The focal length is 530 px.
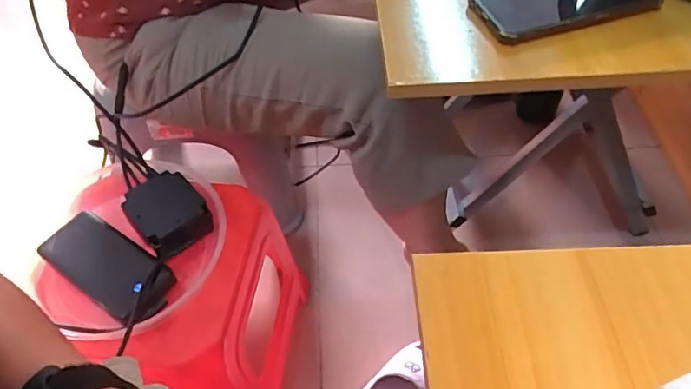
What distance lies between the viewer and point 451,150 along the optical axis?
1.831ft

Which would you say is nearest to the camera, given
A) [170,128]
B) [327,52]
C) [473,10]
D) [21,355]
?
[21,355]

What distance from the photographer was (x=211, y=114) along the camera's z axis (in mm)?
611

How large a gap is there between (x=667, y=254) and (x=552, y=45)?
22.5 centimetres

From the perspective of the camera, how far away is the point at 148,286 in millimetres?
559

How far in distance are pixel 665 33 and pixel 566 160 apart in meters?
0.59

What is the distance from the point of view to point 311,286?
921mm

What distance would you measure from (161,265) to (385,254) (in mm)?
432

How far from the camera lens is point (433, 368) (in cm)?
28.9

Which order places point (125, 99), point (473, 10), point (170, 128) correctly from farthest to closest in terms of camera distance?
point (170, 128), point (125, 99), point (473, 10)

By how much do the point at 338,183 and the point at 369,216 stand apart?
11.3cm

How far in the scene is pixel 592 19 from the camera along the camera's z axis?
1.567 feet

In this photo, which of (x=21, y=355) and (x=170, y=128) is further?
(x=170, y=128)

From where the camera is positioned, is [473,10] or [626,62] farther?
[473,10]

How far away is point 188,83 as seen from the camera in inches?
22.95

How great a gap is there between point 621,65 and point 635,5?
84 millimetres

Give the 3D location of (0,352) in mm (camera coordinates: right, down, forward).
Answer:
(-170, 77, 260)

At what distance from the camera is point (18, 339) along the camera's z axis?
26.7cm

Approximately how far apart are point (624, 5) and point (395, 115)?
232mm

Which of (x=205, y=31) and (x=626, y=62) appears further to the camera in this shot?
(x=205, y=31)

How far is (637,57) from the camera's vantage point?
451 millimetres

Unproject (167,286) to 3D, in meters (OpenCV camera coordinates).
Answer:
(-0.192, 0.099, 0.567)

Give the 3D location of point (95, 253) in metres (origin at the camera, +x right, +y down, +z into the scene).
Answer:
(-0.275, 0.065, 0.581)
